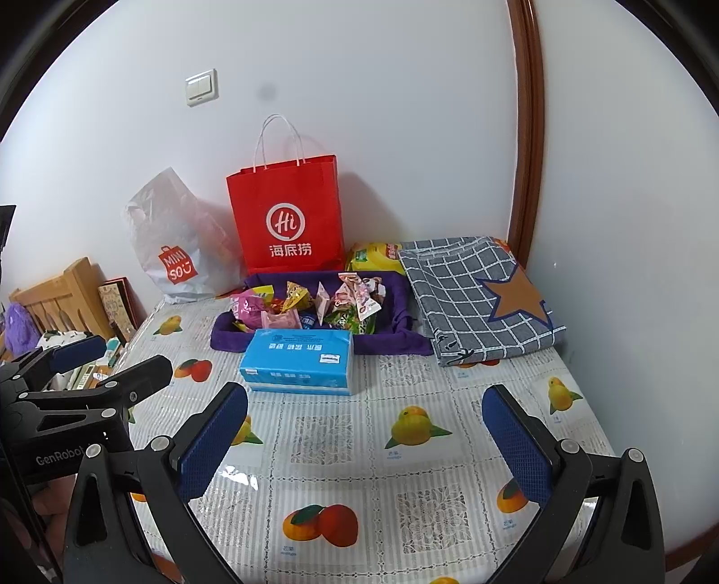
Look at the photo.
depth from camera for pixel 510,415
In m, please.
0.086
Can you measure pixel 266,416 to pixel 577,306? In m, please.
0.636
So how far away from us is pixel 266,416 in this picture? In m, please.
0.350
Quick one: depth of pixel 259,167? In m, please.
0.541
